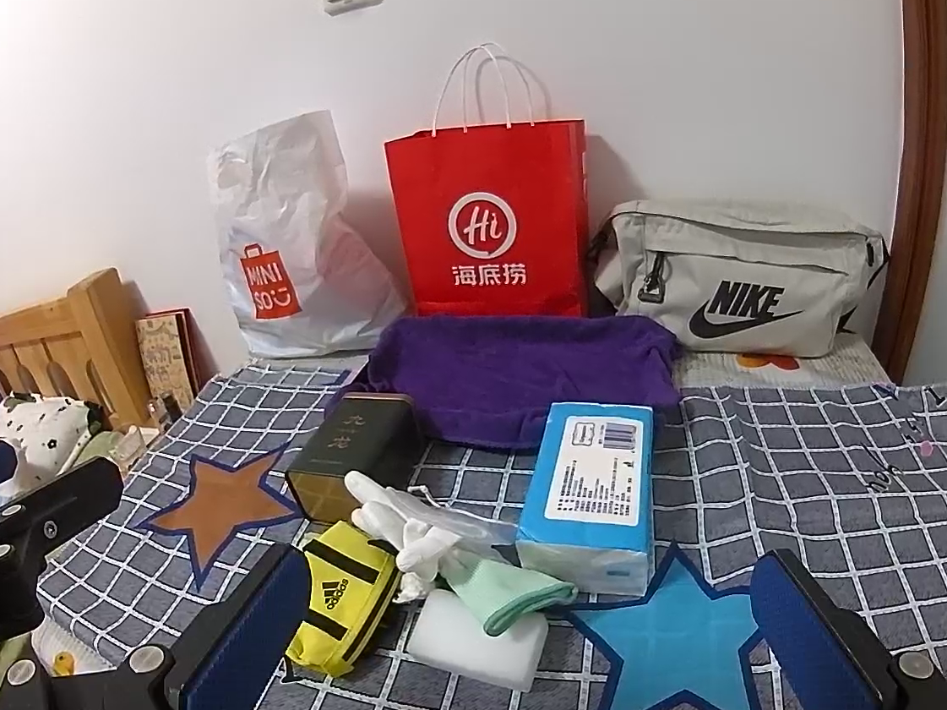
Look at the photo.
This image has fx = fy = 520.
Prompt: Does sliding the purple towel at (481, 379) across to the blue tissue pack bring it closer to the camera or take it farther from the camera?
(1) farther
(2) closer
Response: 2

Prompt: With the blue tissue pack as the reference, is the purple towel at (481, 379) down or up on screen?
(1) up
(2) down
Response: 1

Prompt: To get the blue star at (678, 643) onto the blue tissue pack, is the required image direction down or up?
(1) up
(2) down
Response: 1

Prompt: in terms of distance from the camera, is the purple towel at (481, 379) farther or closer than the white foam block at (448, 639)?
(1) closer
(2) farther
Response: 2

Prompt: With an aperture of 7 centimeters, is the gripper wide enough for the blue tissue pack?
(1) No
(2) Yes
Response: 1

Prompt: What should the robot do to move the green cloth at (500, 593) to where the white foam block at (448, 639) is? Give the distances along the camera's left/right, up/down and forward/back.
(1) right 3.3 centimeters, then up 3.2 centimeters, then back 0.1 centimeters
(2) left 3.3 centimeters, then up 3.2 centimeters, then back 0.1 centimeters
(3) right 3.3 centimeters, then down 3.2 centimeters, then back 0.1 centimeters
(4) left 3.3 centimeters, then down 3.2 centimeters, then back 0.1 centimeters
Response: 4

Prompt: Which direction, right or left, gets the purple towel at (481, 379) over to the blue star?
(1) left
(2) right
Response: 2

